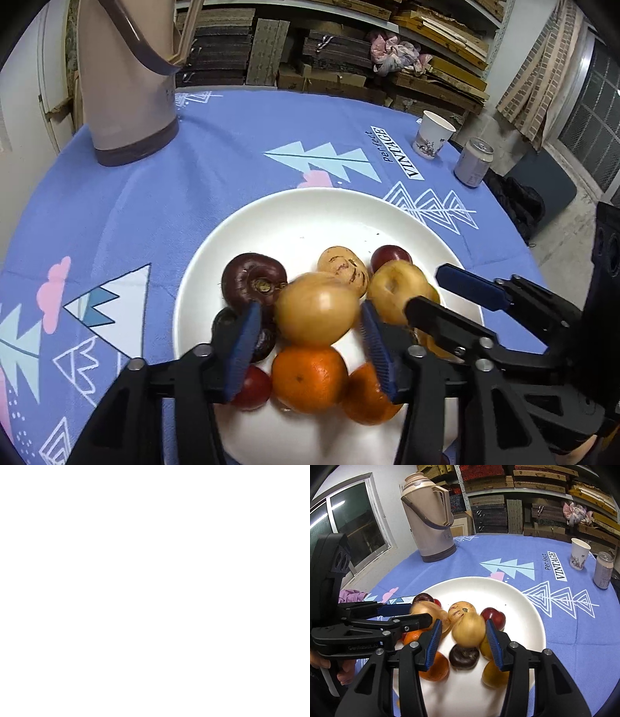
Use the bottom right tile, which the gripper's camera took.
The distance from the camera to the tall beige thermos at (430,523) is 33.7cm.
Of pixel (560,597) and the white plate at (533,620), the one in front from the camera's view is the white plate at (533,620).
Relative to the camera, pixel (390,523) sits at a depth of 102.5cm.
The camera sees pixel (383,511) at a depth of 88.9cm.
